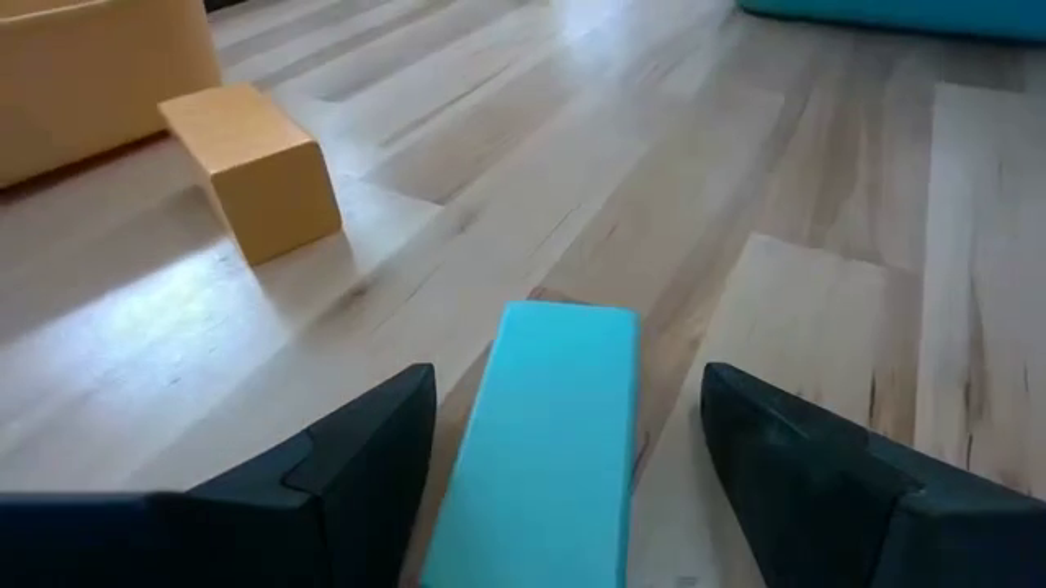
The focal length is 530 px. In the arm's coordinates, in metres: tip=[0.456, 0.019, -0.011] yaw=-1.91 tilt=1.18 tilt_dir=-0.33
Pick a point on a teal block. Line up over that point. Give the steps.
Teal block: at (548, 432)
Spot straight below the gripper: (575, 391)
Offset right in the picture: about -0.005 m
Offset up in the picture: about -0.016 m
Picture right, in the arm's axes = (cos(yaw), sin(yaw)) = (cos(-1.91), sin(-1.91)) = (-0.333, -0.943)
Picture up, in the arm's axes = (-sin(yaw), cos(yaw)) = (0.943, -0.333)
Move = offset right * picture right + offset up * picture up = -0.005 * (-0.333, -0.943) + (-0.016) * (0.943, -0.333) = (-0.013, 0.010) m
Goal = tip + move = (0.456, 0.019) + (-0.013, 0.010) = (0.443, 0.029) m
Distance to move = sqrt((-0.013)^2 + 0.010^2) = 0.016 m
Lined up already (within 0.02 m)? 0.016 < 0.02, so yes
